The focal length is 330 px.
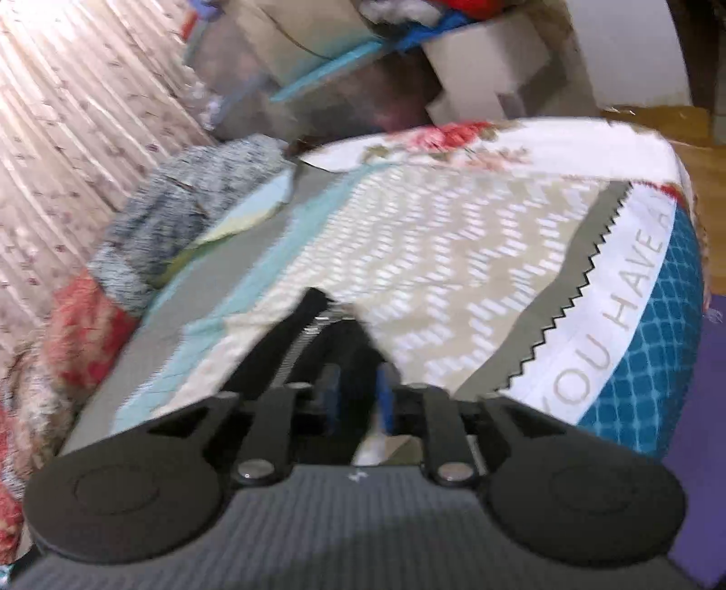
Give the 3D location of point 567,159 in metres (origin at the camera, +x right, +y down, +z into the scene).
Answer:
(0.172, -0.106, 0.220)

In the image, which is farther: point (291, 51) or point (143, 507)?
point (291, 51)

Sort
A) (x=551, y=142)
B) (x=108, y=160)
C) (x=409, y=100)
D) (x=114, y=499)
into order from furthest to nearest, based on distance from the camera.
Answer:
(x=108, y=160), (x=409, y=100), (x=551, y=142), (x=114, y=499)

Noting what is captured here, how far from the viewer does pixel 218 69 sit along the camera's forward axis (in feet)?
2.87

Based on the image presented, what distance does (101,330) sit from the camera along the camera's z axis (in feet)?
1.90

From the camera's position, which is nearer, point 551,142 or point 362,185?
point 551,142

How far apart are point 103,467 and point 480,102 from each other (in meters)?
0.52

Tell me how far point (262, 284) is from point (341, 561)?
34.2cm

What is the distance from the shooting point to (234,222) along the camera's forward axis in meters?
0.60

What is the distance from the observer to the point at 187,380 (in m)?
0.33

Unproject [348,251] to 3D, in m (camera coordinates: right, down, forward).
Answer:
(-0.006, -0.034, 0.294)

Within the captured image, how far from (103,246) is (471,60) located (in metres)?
0.84

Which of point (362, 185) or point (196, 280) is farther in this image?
point (196, 280)

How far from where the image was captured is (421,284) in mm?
214

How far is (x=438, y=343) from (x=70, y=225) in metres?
1.41

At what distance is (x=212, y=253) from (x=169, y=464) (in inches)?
22.83

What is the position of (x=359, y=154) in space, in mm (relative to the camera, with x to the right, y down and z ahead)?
(6, -195, 462)

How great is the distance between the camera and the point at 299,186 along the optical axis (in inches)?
20.58

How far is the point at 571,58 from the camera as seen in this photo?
0.44 meters

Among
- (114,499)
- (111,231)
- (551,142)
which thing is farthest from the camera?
(111,231)

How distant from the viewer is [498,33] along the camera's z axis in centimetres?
33.4

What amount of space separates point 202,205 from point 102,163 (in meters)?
0.76

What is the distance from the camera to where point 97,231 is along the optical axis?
1.02 metres
